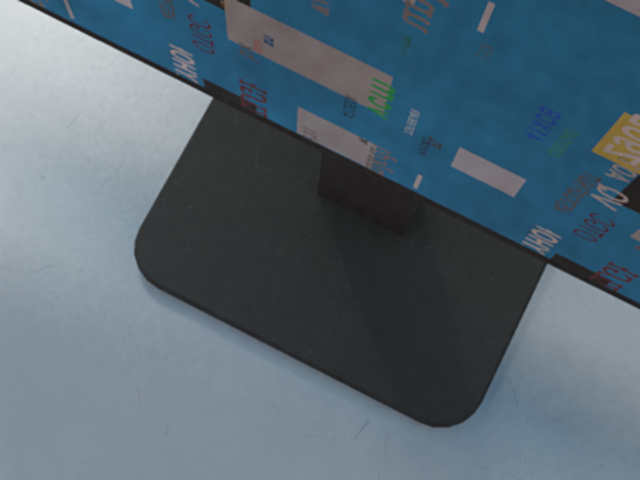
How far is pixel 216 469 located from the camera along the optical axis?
658 millimetres

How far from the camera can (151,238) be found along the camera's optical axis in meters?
0.68

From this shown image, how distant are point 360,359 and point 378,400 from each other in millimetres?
25

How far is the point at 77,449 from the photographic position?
65.8cm

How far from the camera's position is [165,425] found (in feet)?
2.17

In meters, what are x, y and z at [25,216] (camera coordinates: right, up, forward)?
(-0.172, 0.014, 0.687)

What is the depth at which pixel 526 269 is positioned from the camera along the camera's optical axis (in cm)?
68.0

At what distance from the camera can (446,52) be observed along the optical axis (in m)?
0.40

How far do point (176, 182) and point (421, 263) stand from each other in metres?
0.15

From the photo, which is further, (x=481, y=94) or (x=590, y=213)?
(x=590, y=213)

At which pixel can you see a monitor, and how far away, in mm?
(417, 121), 472 mm

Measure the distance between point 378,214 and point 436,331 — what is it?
2.95 inches

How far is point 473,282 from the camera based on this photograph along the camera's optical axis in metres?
0.68

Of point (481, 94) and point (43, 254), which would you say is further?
point (43, 254)

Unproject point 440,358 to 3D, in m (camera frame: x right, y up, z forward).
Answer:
(0.068, -0.067, 0.666)

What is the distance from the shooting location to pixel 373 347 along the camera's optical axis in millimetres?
667

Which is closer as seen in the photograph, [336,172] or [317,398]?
[336,172]

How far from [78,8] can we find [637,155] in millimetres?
276
